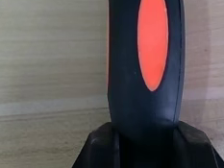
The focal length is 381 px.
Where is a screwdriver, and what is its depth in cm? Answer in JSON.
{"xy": [145, 41], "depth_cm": 10.5}
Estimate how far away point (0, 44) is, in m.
0.126
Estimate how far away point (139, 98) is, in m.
0.106
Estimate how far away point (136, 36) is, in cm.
10.6
